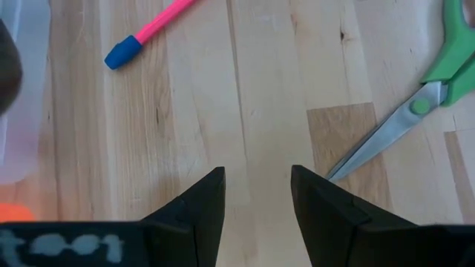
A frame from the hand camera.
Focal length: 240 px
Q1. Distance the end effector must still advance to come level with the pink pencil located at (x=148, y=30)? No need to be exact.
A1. 0.07 meters forward.

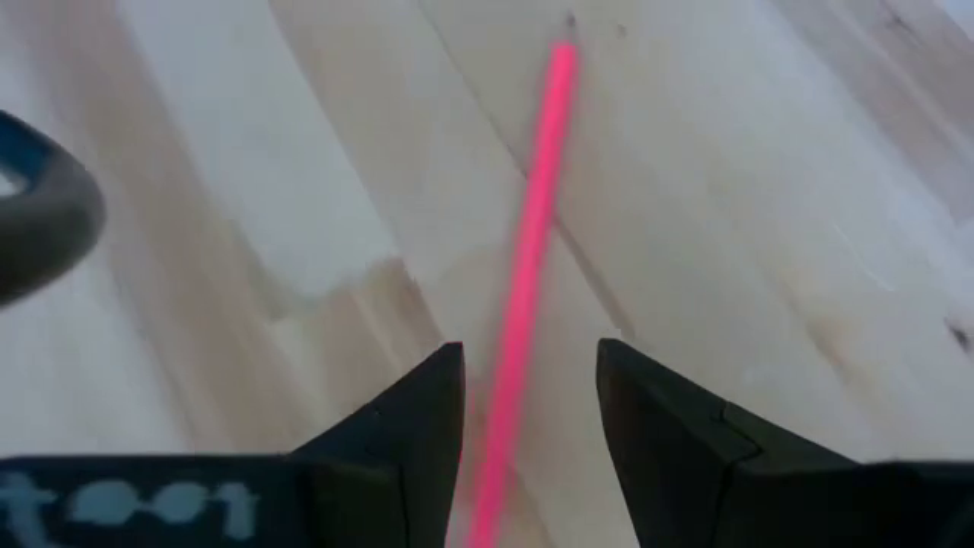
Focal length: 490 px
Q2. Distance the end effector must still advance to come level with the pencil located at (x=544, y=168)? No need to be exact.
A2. 0.05 meters forward.

